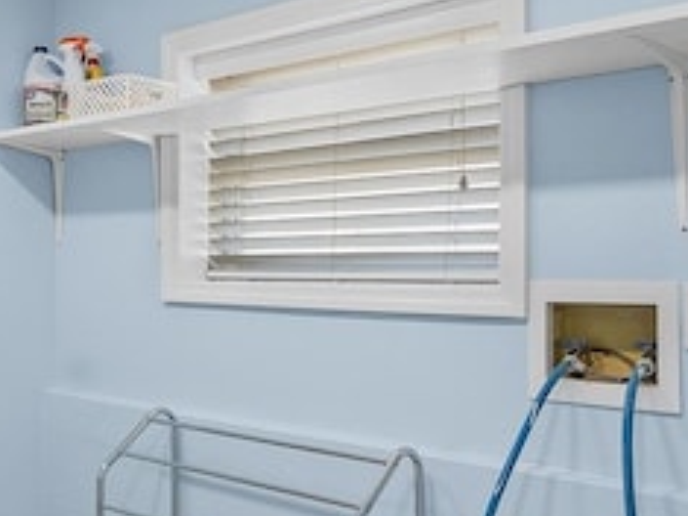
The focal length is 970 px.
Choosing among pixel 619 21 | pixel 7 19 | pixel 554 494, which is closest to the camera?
pixel 619 21

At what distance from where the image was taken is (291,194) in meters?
2.41

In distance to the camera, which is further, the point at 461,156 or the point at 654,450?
the point at 461,156

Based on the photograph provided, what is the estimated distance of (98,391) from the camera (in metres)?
2.68

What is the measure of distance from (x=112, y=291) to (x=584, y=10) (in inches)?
55.9

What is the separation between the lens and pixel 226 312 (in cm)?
241

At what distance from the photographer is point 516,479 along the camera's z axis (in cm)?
189

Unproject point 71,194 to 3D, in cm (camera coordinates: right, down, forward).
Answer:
(-80, -19, 277)

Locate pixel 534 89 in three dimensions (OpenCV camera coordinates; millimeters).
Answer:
(346, -314, 1959)

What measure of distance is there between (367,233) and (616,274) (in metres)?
0.60

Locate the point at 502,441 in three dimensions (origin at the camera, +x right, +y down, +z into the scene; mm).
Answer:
(295, 357, 1946)

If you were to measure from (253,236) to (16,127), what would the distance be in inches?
31.8

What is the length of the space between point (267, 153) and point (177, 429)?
740mm

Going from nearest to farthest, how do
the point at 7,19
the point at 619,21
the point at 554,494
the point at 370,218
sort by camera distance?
the point at 619,21 → the point at 554,494 → the point at 370,218 → the point at 7,19

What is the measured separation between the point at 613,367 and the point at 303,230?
0.83 metres

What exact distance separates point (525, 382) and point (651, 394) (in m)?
0.24

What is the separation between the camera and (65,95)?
2573 mm

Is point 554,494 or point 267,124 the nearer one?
point 554,494

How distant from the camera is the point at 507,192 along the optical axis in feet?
6.47

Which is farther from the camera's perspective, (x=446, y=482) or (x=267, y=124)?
(x=267, y=124)

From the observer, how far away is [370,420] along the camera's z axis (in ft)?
7.01

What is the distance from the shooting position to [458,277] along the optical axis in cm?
208

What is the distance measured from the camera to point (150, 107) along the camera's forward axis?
87.2 inches
